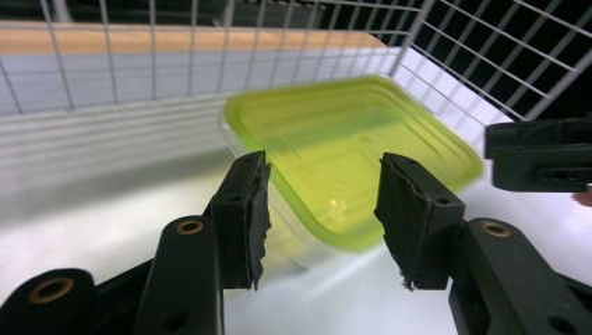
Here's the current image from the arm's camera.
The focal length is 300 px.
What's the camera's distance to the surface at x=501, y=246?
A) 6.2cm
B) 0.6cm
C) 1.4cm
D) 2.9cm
A) 6.2cm
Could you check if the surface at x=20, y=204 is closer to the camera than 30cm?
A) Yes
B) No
A) Yes
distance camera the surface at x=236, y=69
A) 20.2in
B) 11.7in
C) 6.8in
B) 11.7in
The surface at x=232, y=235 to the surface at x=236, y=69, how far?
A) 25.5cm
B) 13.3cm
A) 25.5cm
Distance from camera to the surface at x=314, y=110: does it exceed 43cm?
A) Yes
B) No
B) No
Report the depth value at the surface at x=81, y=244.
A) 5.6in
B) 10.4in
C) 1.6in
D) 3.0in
A) 5.6in
